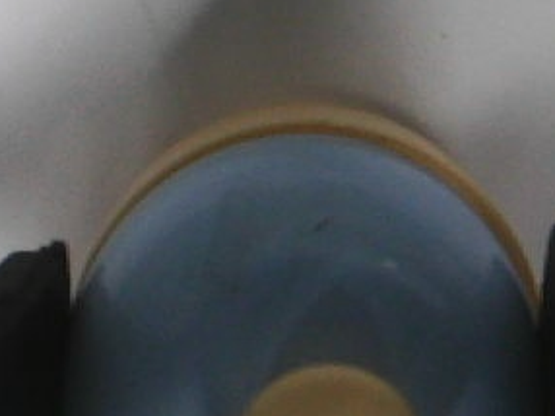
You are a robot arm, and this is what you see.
Q1. Estimate how far the spot at (501,381) lies from the spot at (136,53) in the physical scene.
a) 14.5 centimetres b) 6.9 centimetres
A1. b)

Q2. Distance of the spot at (136,53) from camera < 20 centimetres?
a) Yes b) No
A2. a)

Q3. Camera-wise, the spot at (274,41) or the spot at (259,380), which is closer?
a) the spot at (274,41) b) the spot at (259,380)
A3. b)

Q4. Tell me the distance from the camera to the spot at (0,24).
a) 1.9 centimetres b) 3.7 centimetres c) 7.1 centimetres d) 13.7 centimetres
A4. d)

